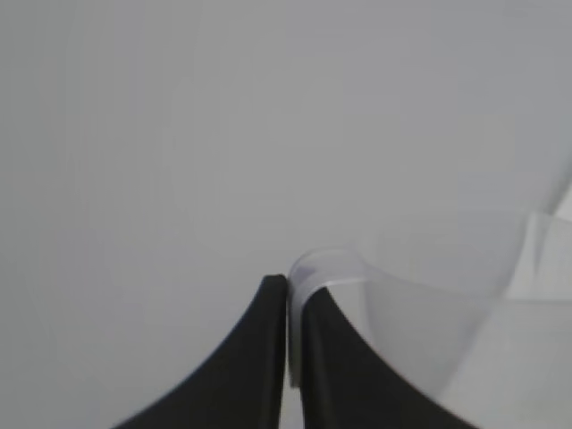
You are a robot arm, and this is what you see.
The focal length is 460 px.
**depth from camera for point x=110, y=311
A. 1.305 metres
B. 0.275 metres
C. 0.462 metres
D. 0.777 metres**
C

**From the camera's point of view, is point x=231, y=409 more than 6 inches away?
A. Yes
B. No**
B

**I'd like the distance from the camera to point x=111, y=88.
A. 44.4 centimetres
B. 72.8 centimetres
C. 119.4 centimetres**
A

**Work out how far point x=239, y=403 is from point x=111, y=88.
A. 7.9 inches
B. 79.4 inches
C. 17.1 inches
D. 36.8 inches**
C

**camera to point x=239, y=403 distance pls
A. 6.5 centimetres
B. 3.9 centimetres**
A

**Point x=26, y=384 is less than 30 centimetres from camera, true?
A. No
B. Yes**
A

